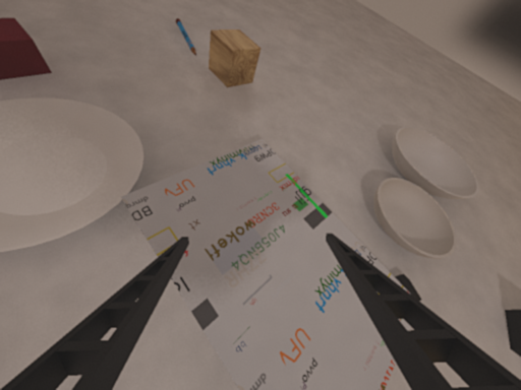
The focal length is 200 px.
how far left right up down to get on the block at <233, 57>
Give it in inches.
left by 1.2 inches, up by 6.2 inches
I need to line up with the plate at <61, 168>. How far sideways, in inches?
left by 6.6 inches
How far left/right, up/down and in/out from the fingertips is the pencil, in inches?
left by 4.7 inches, up by 8.4 inches, forward by 11.9 inches
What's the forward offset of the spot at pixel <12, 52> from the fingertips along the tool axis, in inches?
roughly 5.1 inches
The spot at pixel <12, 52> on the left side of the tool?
yes
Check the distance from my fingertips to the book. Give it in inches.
roughly 1.6 inches
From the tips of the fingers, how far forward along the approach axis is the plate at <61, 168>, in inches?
roughly 2.6 inches
